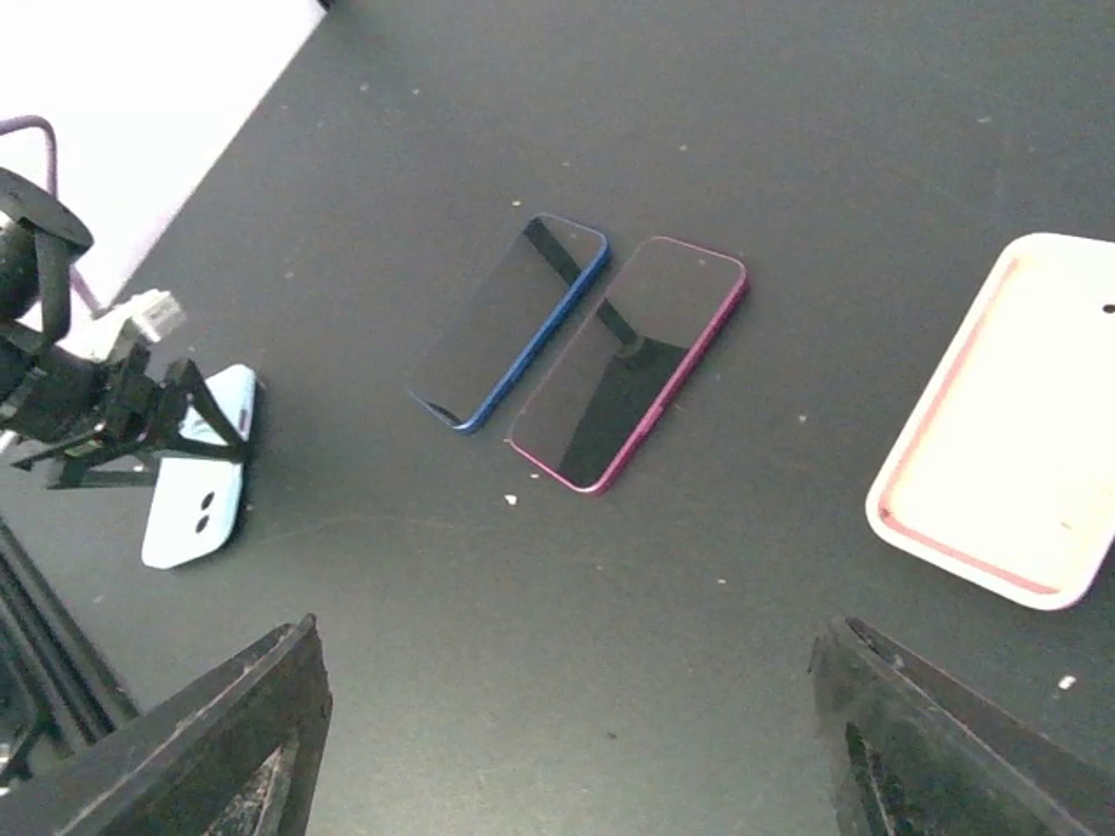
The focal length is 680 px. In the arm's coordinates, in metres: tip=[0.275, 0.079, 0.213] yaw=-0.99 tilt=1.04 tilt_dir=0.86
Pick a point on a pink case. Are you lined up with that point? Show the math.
Pink case: pixel (737, 291)
Where the gripper would land if lowered vertically: (796, 755)
Gap right in the image ≈ 0.008 m, after correcting for the viewing angle (in raw pixels, the point is left of the landing spot)
Gap up in the image ≈ 0.213 m
Image right, in the arm's axes = (cos(yaw), sin(yaw)) = (cos(-0.99), sin(-0.99)) = (0.549, -0.836)
Image up, in the arm's axes = (-sin(yaw), cos(yaw)) = (0.836, 0.549)
Move = gap right × image right + gap up × image up = 0.008 × (0.549, -0.836) + 0.213 × (0.836, 0.549) = (0.182, 0.110) m
Goal = tip + move = (0.275, 0.079) + (0.182, 0.110) = (0.457, 0.189) m
Distance to move = √(0.182² + 0.110²) = 0.213 m
Lined up (within 0.02 m)? 0.213 ≥ 0.02, so no
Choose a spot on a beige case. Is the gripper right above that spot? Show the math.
Beige case: pixel (993, 488)
Where the gripper would land if lowered vertically: (796, 755)
Gap right in the image ≈ 0.090 m
Gap up in the image ≈ 0.090 m
Image right, in the arm's axes = (cos(yaw), sin(yaw)) = (cos(-0.99), sin(-0.99)) = (0.549, -0.836)
Image up, in the arm's axes = (-sin(yaw), cos(yaw)) = (0.836, 0.549)
Move = gap right × image right + gap up × image up = 0.090 × (0.549, -0.836) + 0.090 × (0.836, 0.549) = (0.125, -0.026) m
Goal = tip + move = (0.275, 0.079) + (0.125, -0.026) = (0.400, 0.053) m
Distance to move = √(0.125² + (-0.026)²) = 0.128 m
Lined up (within 0.02 m)? 0.128 ≥ 0.02, so no
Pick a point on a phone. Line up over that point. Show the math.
Phone: pixel (671, 296)
Where the gripper would land if lowered vertically: (796, 755)
Gap right in the image ≈ -0.026 m
Gap up in the image ≈ 0.223 m
Image right, in the arm's axes = (cos(yaw), sin(yaw)) = (cos(-0.99), sin(-0.99)) = (0.549, -0.836)
Image up, in the arm's axes = (-sin(yaw), cos(yaw)) = (0.836, 0.549)
Move = gap right × image right + gap up × image up = -0.026 × (0.549, -0.836) + 0.223 × (0.836, 0.549) = (0.172, 0.144) m
Goal = tip + move = (0.275, 0.079) + (0.172, 0.144) = (0.447, 0.223) m
Distance to move = √(0.172² + 0.144²) = 0.224 m
Lined up to begin with (within 0.02 m)? 0.224 ≥ 0.02, so no
